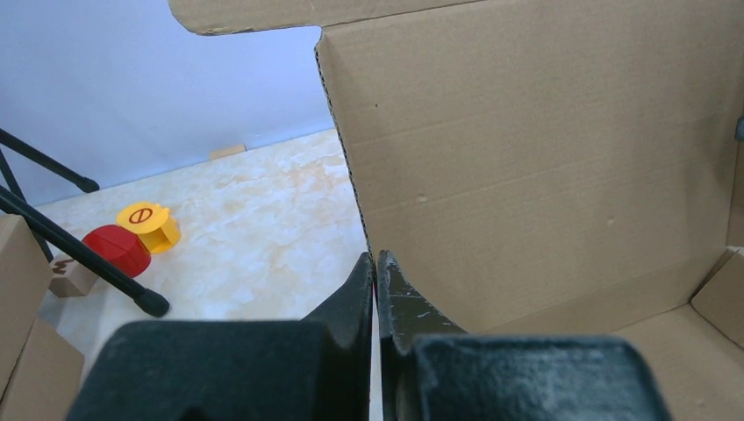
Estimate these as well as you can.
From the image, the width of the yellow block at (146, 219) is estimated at 0.04m.
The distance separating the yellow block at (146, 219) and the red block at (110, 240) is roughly 0.04m.
